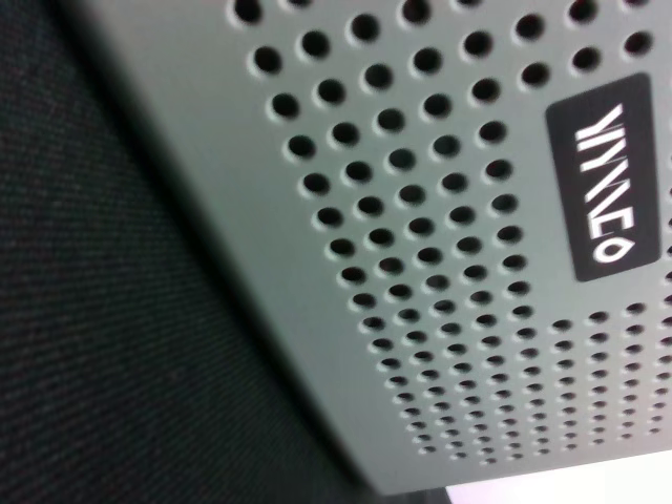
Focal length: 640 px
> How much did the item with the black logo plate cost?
Can't tell from the image
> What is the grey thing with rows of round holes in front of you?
A perforated panel, possibly a speaker grille
> Calculate the distance from the spot near <420, 210> to the surface at <286, 88>. Measure in metres.
Close to 0.046 metres.
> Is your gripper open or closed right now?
Can't tell, no gripper fingers are clearly visible
> How far back from the lens is the surface at <104, 142> (metres)?
I'd say 0.159 metres.
> closest to cam between the surface at <312, 64> and the spot near <420, 210>?
The surface at <312, 64>.
